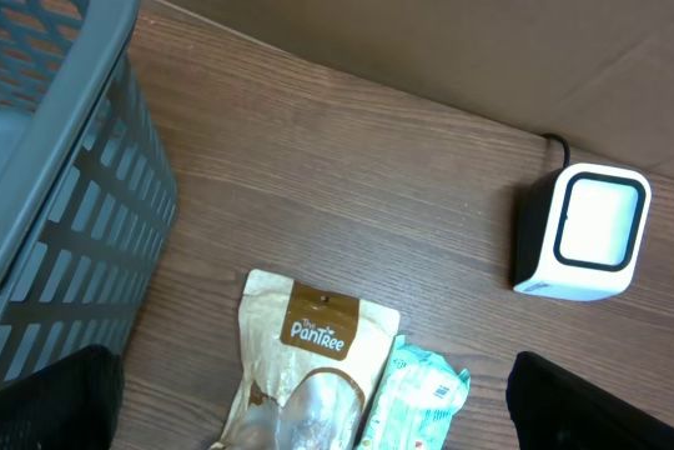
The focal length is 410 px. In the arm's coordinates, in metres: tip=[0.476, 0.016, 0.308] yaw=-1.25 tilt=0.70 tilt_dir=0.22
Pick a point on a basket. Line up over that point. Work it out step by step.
Basket: at (45, 189)
Spot straight below the gripper: (283, 337)
Offset right in the image ≈ -0.086 m
Offset up in the image ≈ 0.053 m
Image right, in the arm's axes = (cos(yaw), sin(yaw)) = (cos(-1.25), sin(-1.25)) = (0.315, -0.949)
Image up, in the arm's axes = (-sin(yaw), cos(yaw)) = (0.949, 0.315)
Move = offset right · image right + offset up · image up = -0.086 · (0.315, -0.949) + 0.053 · (0.949, 0.315) = (0.023, 0.098) m
Goal = tip + move = (0.476, 0.016) + (0.023, 0.098) = (0.499, 0.114) m
Length of the move = √(0.023² + 0.098²) = 0.101 m
Lined up to begin with (within 0.02 m)? 0.101 ≥ 0.02, so no
